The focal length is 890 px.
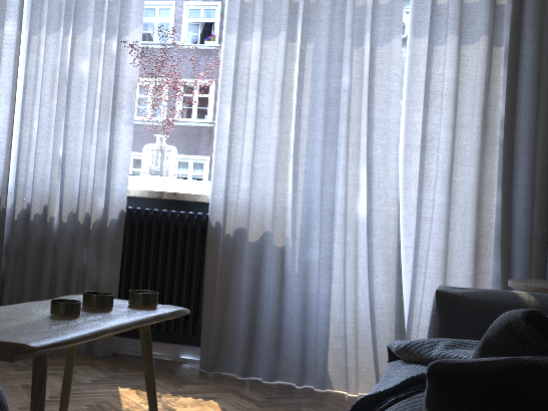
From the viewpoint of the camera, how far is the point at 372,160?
13.1 ft

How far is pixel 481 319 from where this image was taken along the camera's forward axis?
278cm

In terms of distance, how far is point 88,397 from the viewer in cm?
352

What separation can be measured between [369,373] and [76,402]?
52.5 inches

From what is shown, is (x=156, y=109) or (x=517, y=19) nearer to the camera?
(x=517, y=19)

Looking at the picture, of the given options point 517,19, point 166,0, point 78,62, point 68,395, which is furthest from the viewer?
point 166,0

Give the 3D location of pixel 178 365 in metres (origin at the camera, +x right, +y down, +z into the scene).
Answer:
(-0.46, 0.77, 4.34)

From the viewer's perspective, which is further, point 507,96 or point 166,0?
point 166,0

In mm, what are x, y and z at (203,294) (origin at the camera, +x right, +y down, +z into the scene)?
(-337, 424, 4278)

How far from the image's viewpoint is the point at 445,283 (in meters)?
3.94

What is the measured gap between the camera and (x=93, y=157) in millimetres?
4414

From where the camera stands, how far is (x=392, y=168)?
4021mm

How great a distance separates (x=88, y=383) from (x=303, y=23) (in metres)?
1.88

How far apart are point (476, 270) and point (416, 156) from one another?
562 mm

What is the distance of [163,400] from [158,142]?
4.85ft

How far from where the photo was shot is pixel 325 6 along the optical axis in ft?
13.6

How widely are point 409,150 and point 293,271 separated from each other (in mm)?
759

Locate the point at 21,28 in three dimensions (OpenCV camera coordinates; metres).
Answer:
(-1.30, -0.91, 4.51)

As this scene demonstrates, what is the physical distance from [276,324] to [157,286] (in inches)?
25.2

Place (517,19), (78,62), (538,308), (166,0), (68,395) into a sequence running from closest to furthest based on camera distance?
(68,395) < (538,308) < (517,19) < (78,62) < (166,0)

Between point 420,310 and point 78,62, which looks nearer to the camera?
point 420,310

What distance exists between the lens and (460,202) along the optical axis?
3.93 m

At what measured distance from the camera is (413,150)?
4.01 meters
